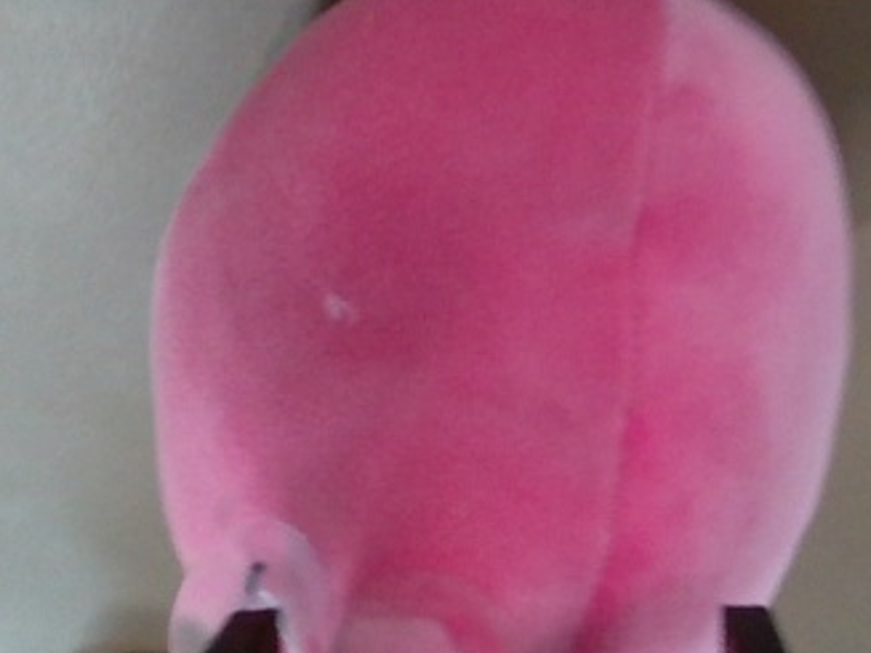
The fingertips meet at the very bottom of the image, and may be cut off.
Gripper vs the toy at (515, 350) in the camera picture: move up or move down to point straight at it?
up

